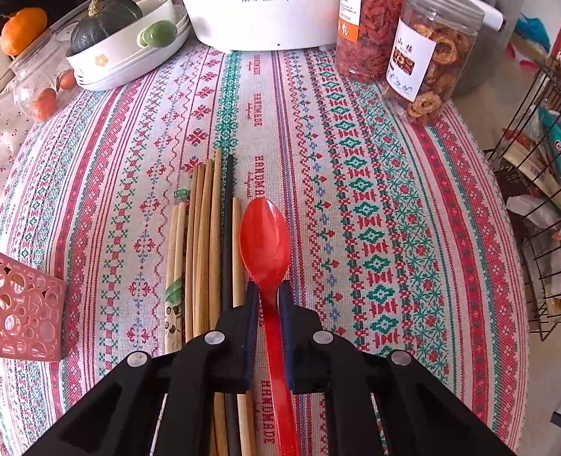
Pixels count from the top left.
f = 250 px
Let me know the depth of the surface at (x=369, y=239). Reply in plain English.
It's 145 mm away.
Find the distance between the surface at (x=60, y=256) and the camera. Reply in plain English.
The camera is 149 mm from the surface at (x=60, y=256).
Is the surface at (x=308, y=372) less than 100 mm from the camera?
Yes
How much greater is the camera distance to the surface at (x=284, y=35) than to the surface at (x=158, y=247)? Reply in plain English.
The surface at (x=284, y=35) is farther by 38 mm.
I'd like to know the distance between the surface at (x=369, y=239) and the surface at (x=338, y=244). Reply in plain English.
Estimated: 20 mm.
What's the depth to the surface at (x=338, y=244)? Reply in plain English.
Maybe 144 mm.
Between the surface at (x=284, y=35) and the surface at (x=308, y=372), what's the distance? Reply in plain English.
Roughly 257 mm.
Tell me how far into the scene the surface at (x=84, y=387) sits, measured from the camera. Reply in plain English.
110 mm or so.
